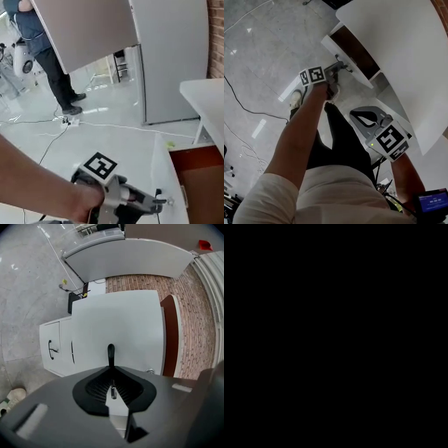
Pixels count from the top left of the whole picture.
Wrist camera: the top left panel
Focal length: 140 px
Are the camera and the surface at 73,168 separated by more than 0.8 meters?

Yes.

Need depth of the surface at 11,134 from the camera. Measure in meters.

1.681 meters.

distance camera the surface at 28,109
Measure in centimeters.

221.5 centimeters.

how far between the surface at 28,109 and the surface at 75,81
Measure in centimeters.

101.6 centimeters.

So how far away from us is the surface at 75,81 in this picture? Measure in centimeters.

262.4 centimeters.

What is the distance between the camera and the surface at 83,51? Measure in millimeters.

763 millimeters.

